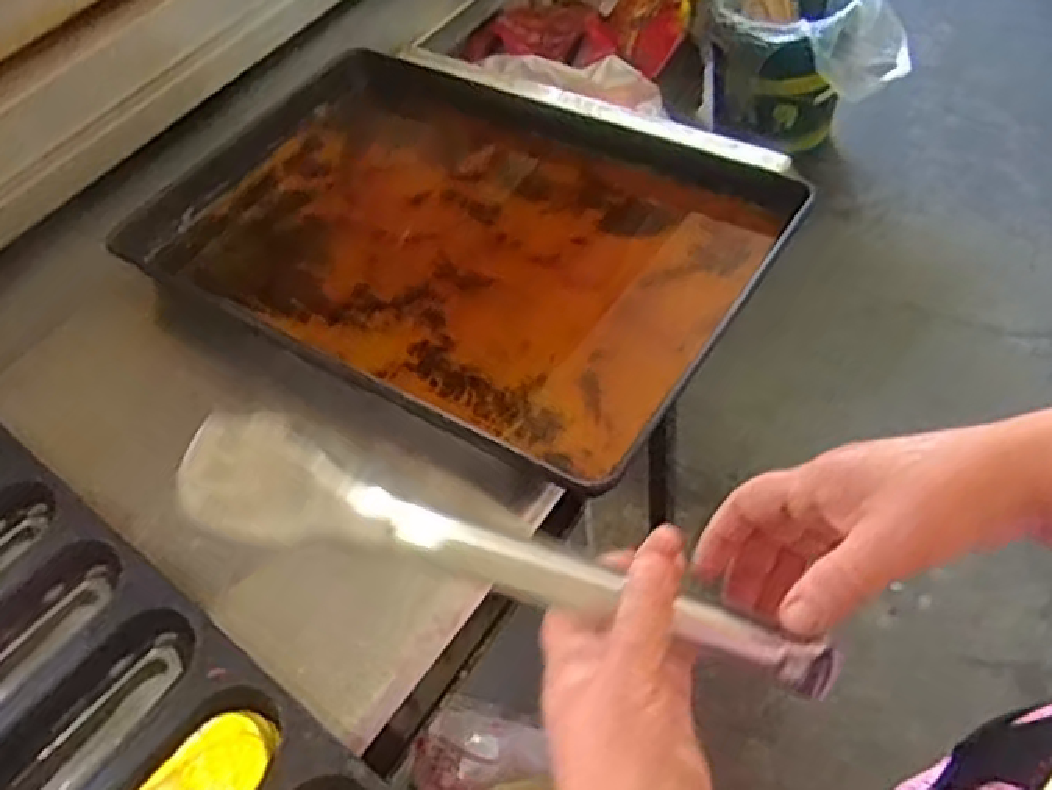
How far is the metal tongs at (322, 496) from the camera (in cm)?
39.1
